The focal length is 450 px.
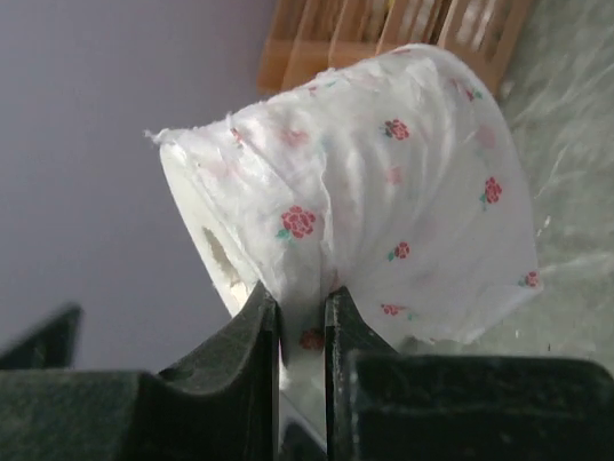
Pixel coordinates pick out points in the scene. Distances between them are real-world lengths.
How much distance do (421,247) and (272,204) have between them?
0.173 feet

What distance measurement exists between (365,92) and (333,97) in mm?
12

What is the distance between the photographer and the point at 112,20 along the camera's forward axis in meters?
0.53

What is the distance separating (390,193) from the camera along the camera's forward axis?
0.14 metres

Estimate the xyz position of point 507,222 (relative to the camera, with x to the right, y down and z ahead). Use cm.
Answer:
(7.3, -0.3, 16.1)

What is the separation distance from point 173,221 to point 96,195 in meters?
0.10

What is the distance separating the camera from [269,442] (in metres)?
0.11

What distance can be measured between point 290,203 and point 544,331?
0.31 metres

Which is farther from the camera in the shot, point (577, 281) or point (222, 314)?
point (222, 314)

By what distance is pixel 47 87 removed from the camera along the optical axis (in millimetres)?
517

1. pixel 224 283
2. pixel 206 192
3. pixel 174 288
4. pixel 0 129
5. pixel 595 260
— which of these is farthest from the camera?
pixel 174 288

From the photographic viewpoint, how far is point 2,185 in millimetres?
521

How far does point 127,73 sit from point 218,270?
458 millimetres

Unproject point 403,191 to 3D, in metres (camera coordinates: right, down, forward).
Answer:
(0.030, -0.012, 0.139)

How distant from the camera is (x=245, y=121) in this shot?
0.14m

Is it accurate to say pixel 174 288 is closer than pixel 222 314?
Yes

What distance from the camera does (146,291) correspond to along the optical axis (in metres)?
0.64

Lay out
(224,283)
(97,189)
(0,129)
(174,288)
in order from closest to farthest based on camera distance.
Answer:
(224,283), (0,129), (97,189), (174,288)

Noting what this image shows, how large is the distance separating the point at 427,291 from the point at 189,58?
1.746ft

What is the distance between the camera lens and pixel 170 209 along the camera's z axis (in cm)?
62.9

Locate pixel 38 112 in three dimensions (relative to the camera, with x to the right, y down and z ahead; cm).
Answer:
(-30.2, -13.2, 51.9)

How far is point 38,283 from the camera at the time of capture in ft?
1.86

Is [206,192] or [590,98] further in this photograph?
[590,98]
